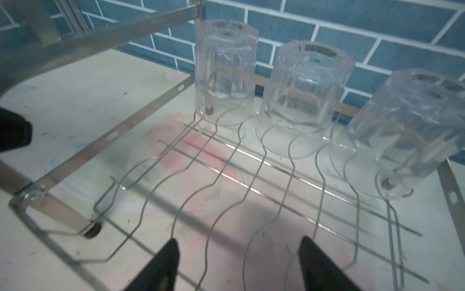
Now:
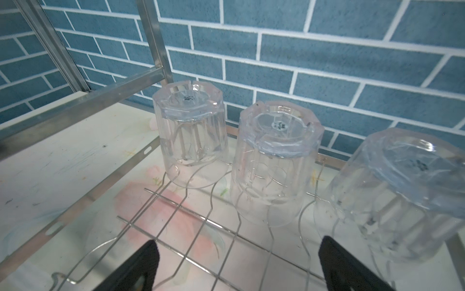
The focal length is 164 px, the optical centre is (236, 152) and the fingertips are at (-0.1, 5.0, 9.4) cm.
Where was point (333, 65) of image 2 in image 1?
[354, 19]
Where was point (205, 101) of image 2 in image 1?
[245, 35]
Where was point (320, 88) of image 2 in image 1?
[339, 43]
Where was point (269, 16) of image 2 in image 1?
out of view
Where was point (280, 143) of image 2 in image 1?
[318, 71]
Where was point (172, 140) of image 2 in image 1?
[208, 75]
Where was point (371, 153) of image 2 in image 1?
[395, 85]
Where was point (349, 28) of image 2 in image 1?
out of view
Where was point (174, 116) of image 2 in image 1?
[216, 46]
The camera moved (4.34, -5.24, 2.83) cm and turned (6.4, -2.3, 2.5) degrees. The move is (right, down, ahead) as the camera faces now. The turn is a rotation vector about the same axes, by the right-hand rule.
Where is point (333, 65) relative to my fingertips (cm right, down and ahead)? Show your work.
Match in image 1: (354, 19)
Lens distortion: small, but non-square pixels can throw off triangulation
Depth by eye ≈ 23.0 cm
Right of the camera ≈ 13.6 cm
Down from the camera ≈ -11.4 cm
Offset = (right, down, depth) - fingertips = (13.6, -11.4, 23.0) - (-0.1, 5.0, 9.4) = (13.7, -16.4, 13.6) cm
Between the fingers? no
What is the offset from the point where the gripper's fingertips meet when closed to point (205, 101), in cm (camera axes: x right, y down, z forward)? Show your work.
Match in image 1: (245, 35)
Lens distortion: small
With the camera's turn undone = (245, 35) rotated by (-6.4, 2.3, -2.5) degrees = (246, 60)
Shift in x = 246 - 205 = 41 px
Pixels from centre = 246 - 236 = 10 px
Depth = (focal length × move right - pixels from centre × move ahead) / shift = (164 × 4.34 - 10 × 2.83) / 41 = (711.76 - 28.3) / 41 = 683.46 / 41 = 16.7 cm
Right of the camera ≈ -3.1 cm
Down from the camera ≈ -4.9 cm
Offset = (right, down, depth) - fingertips = (-3.1, -4.9, 16.7) - (-0.1, 5.0, 9.4) = (-3.0, -9.9, 7.3) cm
Between the fingers? no
